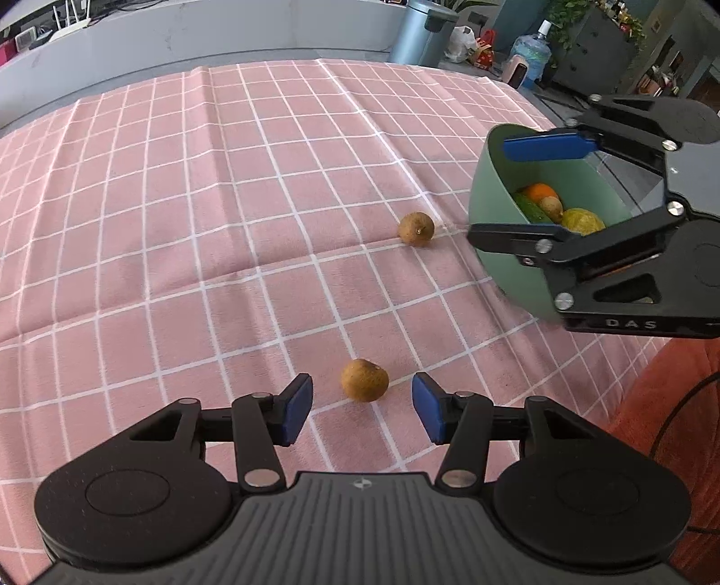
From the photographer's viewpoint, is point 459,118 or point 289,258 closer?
point 289,258

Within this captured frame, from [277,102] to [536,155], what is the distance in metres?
0.281

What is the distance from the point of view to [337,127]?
0.312 m

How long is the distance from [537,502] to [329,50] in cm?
179.1

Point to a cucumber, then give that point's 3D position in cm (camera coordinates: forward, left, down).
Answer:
[531,209], at (25.4, -14.5, -7.7)

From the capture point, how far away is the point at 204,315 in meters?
0.189

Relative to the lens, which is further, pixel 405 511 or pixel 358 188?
pixel 358 188

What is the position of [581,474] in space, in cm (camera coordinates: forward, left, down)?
(5.3, -4.7, 3.7)

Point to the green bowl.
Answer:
(495, 198)

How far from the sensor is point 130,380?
15.8 centimetres

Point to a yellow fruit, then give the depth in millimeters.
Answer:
[583, 221], 252 millimeters

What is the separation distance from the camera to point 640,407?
205 millimetres

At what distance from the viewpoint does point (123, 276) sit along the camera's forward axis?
18.5 centimetres

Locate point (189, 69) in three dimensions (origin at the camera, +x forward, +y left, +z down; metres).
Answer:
(1.023, 0.726, -0.972)

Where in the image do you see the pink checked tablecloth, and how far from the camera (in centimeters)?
(180, 225), 21.5 centimeters

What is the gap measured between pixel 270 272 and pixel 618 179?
2236mm

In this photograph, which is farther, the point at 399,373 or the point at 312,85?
the point at 312,85

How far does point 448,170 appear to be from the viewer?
318 mm

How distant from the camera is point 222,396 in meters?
0.170

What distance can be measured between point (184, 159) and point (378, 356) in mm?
232

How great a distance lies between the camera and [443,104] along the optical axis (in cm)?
40.2
